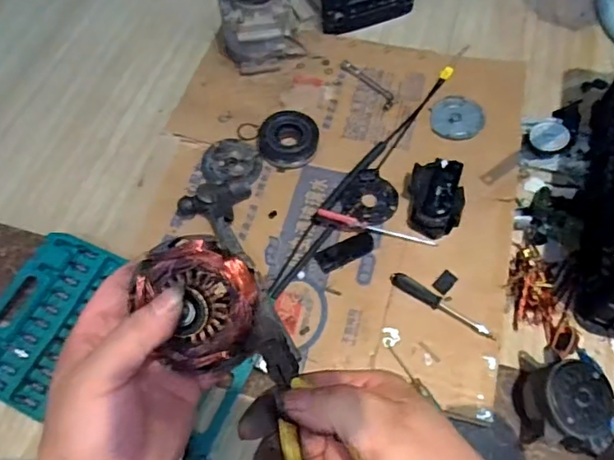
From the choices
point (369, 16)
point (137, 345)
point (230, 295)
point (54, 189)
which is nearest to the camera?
point (137, 345)

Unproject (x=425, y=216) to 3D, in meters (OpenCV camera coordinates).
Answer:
(0.187, -0.022, 0.846)

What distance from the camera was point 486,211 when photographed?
882 mm

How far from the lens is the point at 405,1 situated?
1156 millimetres

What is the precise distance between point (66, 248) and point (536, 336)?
0.753 m

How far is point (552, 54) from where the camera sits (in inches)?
44.31

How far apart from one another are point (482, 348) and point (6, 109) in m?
0.987

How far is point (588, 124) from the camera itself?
1.016 m

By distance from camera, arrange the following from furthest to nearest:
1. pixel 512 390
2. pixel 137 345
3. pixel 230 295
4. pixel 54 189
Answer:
1. pixel 54 189
2. pixel 512 390
3. pixel 230 295
4. pixel 137 345

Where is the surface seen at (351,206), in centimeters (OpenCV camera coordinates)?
(7.5, -4.0, 91.4)

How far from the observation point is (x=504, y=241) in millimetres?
864

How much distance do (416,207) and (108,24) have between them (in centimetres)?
79.9

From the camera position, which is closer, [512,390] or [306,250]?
[512,390]

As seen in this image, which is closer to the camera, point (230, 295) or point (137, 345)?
point (137, 345)

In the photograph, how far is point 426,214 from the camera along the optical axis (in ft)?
2.767

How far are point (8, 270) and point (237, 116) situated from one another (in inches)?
19.26

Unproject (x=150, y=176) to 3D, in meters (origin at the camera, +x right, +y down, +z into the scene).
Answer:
(-0.281, -0.096, 0.968)

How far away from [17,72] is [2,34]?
0.475 feet

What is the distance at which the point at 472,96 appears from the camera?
104.2cm

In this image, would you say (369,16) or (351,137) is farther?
(369,16)

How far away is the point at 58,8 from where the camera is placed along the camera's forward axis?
123.8cm

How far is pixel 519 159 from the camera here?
3.271 ft

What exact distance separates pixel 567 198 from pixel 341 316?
0.459m
